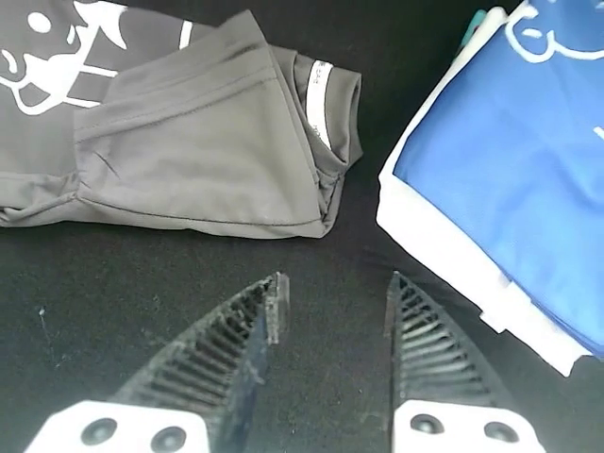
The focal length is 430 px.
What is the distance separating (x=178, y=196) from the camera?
0.279 metres

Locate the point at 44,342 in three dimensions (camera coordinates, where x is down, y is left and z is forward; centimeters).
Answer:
(8.1, 16.8, 28.5)

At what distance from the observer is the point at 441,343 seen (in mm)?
100

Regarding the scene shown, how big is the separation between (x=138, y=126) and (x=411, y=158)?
173 mm

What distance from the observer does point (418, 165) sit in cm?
23.2

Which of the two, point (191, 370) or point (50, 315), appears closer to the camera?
point (191, 370)

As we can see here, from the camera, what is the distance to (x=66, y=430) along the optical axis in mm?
72

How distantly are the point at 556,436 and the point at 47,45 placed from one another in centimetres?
44.7

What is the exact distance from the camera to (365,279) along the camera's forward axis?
0.303 m

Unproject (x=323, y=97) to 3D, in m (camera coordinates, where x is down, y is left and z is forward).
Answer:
(-0.079, -0.016, 0.280)

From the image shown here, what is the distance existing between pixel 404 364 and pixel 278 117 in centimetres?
21.7

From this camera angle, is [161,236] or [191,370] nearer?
[191,370]

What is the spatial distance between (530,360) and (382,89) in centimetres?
22.3

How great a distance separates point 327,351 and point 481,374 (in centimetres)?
22.1

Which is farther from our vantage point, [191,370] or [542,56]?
[542,56]

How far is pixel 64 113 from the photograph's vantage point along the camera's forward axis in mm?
275

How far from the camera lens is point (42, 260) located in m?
0.283

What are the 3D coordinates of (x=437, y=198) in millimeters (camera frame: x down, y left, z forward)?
(-11, -74, 230)

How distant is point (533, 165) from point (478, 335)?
13.6cm

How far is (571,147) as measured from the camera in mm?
235

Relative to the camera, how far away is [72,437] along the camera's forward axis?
0.071 metres
